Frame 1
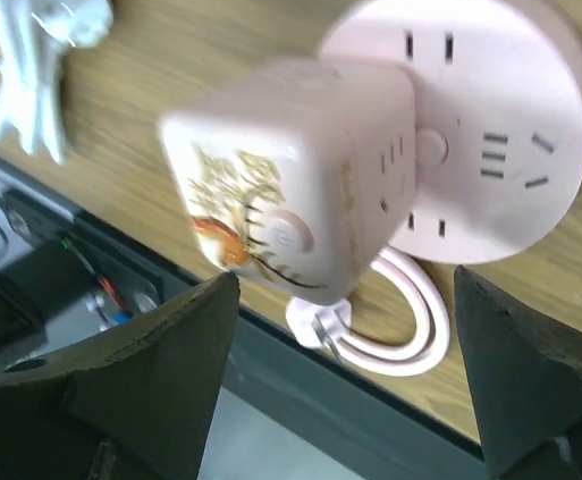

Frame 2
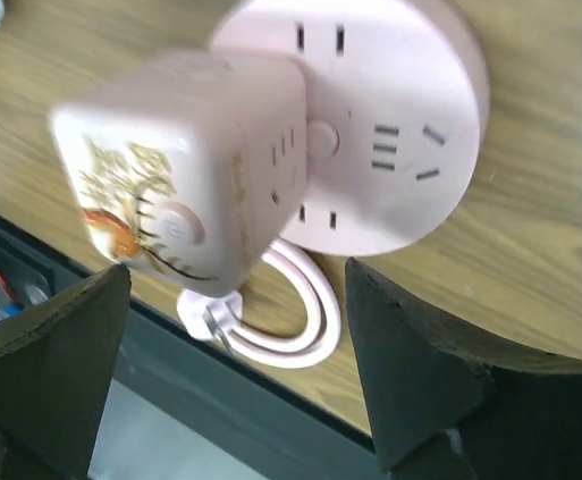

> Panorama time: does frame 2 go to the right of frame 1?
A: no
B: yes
B
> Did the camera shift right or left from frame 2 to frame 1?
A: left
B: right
A
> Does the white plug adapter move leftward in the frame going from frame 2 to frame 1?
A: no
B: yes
A
